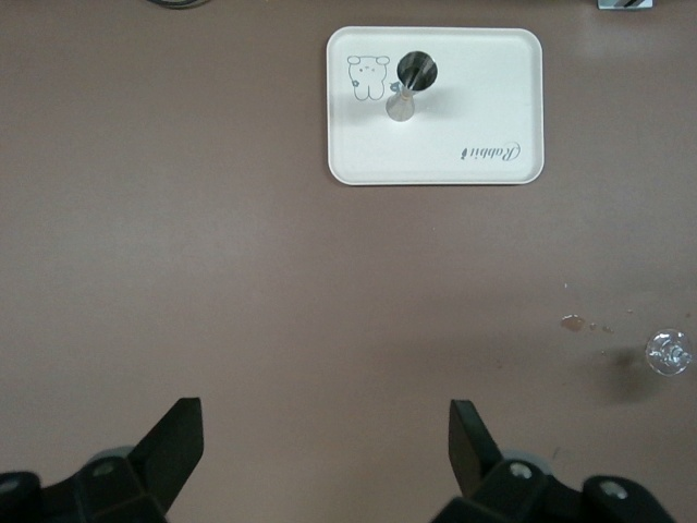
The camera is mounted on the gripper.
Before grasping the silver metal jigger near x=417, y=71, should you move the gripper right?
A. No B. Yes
B.
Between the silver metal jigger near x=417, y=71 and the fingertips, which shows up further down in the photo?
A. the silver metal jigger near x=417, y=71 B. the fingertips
B.
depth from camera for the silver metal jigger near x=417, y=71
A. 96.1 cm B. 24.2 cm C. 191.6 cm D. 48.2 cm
D.
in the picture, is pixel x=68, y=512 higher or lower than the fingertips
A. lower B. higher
A.
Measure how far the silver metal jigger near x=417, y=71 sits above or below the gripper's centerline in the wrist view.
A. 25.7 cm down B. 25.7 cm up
B.
